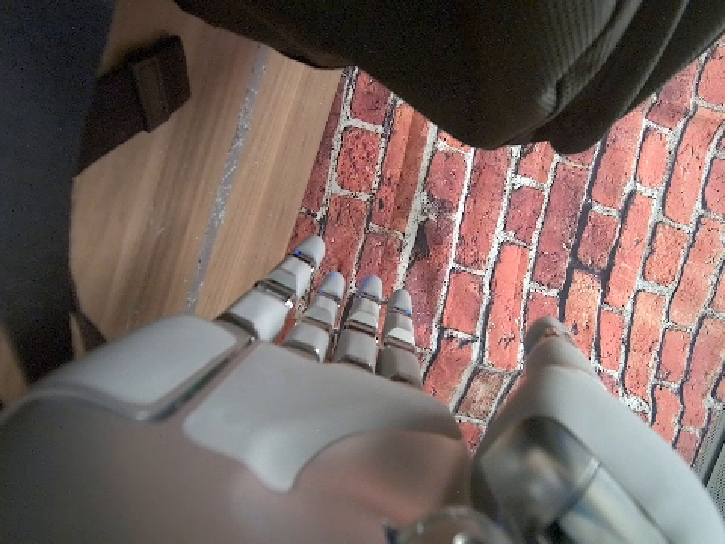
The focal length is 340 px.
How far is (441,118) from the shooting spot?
11.1 centimetres

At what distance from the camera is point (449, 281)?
49.3 cm

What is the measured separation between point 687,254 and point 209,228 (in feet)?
2.34

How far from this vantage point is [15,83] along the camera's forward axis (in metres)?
0.08

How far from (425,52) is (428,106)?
0.02m

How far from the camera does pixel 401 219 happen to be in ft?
1.63

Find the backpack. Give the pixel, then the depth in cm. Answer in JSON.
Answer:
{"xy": [514, 62], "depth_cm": 7.8}

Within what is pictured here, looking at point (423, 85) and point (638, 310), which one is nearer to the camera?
point (423, 85)

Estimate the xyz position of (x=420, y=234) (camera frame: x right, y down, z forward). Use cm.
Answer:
(8.9, -5.0, 49.3)

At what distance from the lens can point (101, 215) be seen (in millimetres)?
158

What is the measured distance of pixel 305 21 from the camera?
0.305ft

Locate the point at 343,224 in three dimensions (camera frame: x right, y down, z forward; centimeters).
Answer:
(-2.5, -6.4, 50.4)

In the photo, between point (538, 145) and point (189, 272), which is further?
point (538, 145)

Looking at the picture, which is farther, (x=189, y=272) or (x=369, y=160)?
(x=369, y=160)

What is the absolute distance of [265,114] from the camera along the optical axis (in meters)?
0.29

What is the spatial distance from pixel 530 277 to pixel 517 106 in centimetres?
48.0

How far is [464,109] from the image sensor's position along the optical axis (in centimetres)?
10.2
